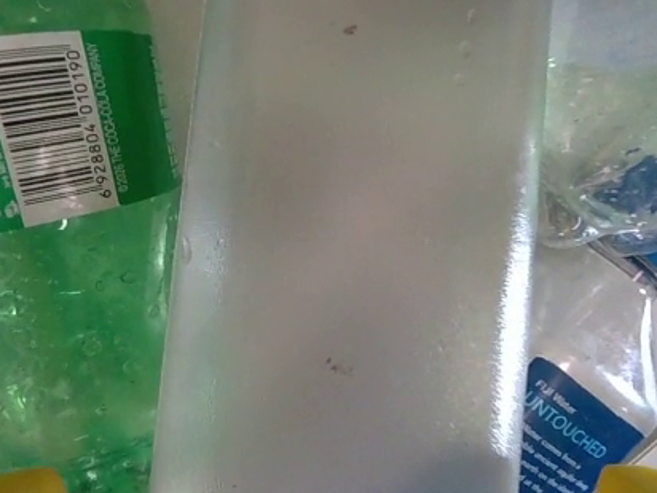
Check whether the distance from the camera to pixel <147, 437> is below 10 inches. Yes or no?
Yes

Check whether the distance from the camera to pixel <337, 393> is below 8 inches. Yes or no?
Yes

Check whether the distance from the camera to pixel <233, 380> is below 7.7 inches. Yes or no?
Yes

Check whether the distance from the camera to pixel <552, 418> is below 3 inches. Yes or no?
No

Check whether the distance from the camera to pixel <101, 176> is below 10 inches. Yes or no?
Yes

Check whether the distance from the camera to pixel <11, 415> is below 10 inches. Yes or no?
Yes

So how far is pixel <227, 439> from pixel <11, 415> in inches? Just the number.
2.4

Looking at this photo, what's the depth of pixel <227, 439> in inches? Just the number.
3.3

